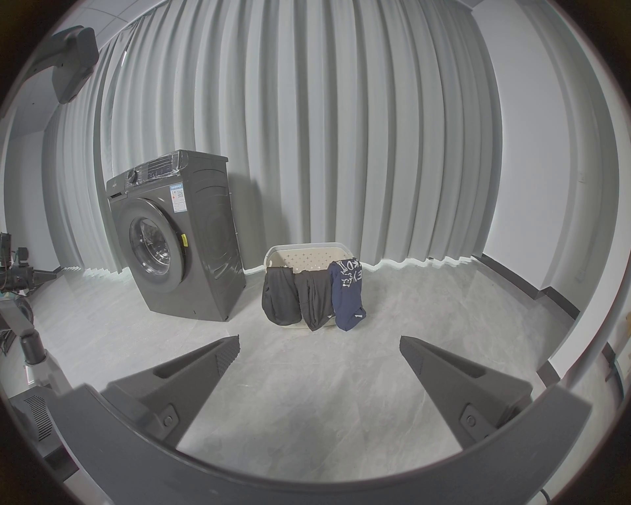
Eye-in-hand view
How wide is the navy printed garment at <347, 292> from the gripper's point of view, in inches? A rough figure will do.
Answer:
5 in.
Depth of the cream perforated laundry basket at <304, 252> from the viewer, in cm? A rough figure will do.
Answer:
89 cm.
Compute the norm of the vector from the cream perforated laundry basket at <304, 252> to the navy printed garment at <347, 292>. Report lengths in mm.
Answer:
346 mm.
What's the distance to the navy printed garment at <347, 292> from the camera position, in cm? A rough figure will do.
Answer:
64 cm.
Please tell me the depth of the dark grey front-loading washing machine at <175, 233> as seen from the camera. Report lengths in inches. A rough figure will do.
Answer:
22 in.
